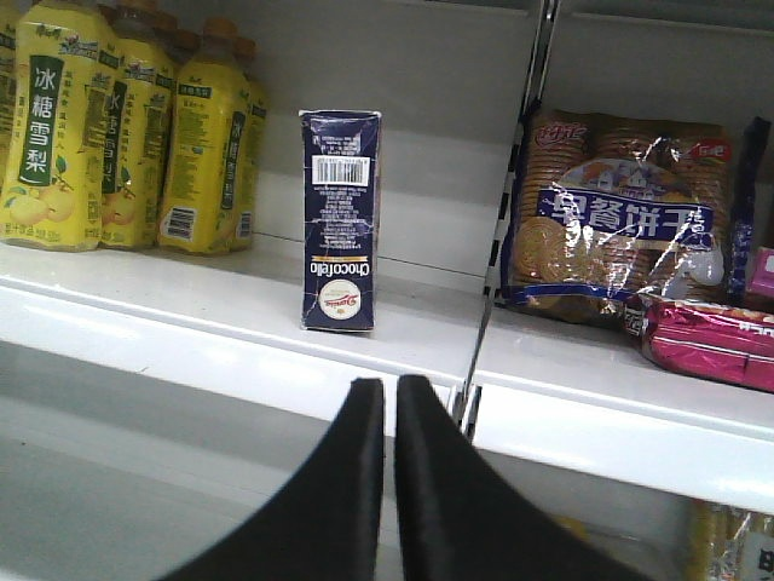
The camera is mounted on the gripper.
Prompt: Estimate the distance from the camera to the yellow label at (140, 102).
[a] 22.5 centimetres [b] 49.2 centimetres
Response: [b]

